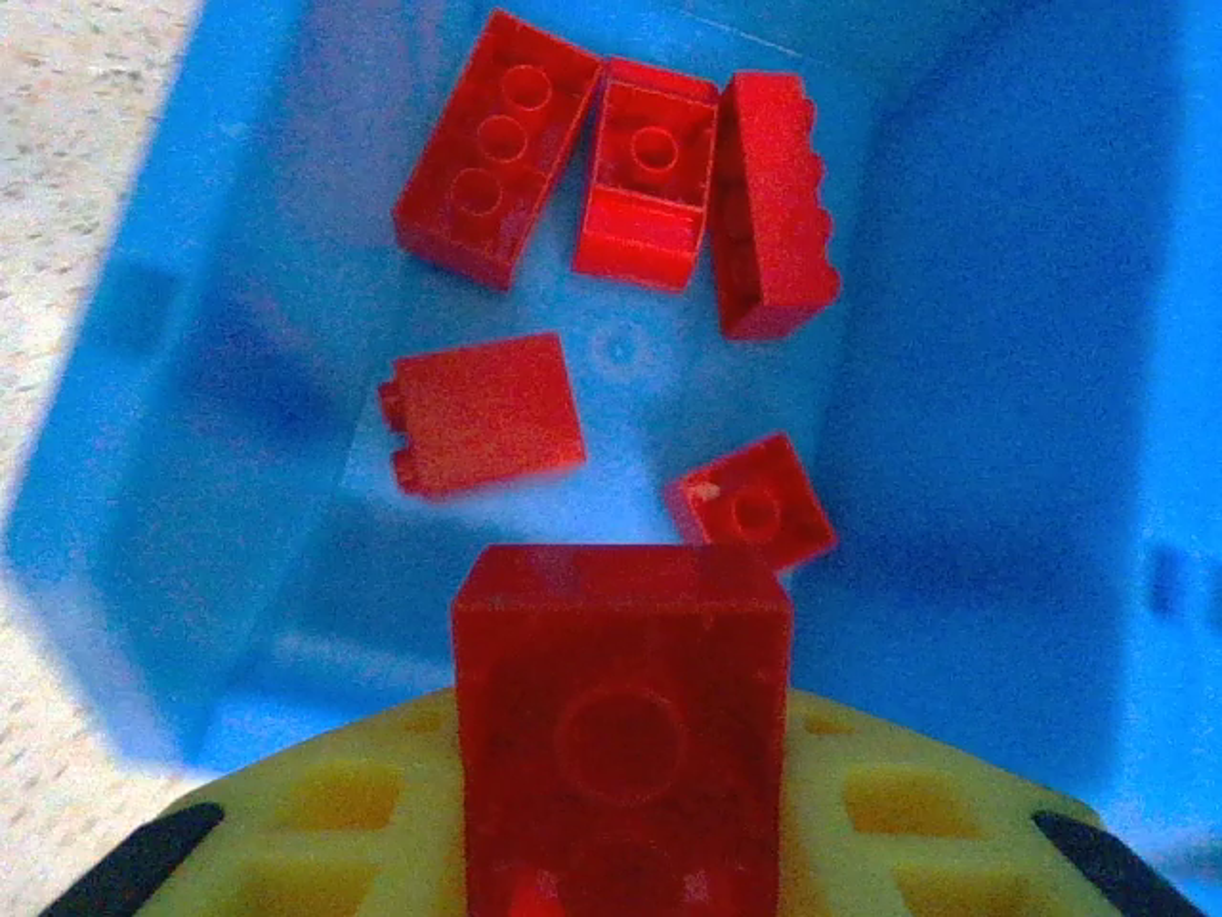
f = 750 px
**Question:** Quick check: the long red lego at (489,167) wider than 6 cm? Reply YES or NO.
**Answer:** NO.

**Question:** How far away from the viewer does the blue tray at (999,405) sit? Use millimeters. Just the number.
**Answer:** 145

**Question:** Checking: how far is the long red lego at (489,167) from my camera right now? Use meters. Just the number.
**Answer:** 0.187

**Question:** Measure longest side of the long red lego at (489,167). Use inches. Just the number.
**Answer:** 2.6

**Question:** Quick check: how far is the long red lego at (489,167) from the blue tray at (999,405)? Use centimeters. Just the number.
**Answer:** 13.1

